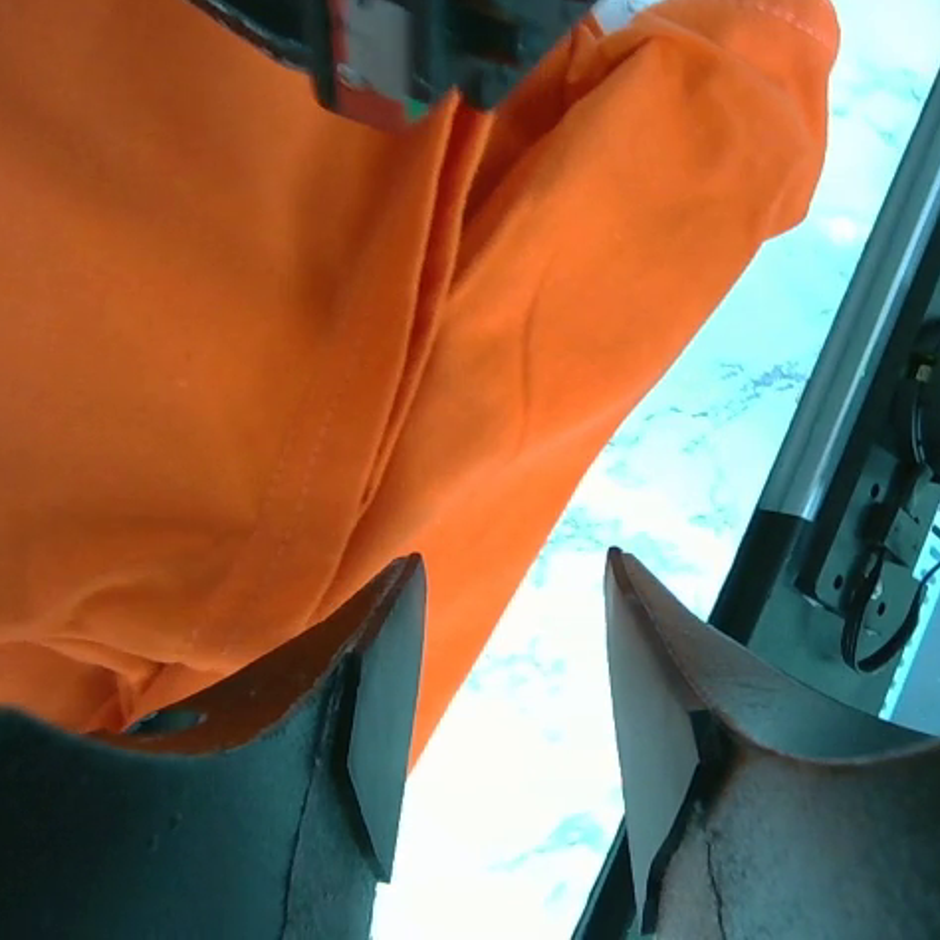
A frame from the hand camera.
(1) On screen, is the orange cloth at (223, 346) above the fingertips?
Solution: yes
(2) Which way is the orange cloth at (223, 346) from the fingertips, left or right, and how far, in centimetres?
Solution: left 5.9 cm
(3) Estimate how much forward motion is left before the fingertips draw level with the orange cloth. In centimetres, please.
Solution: approximately 3.9 cm
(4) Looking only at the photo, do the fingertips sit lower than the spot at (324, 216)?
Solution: yes
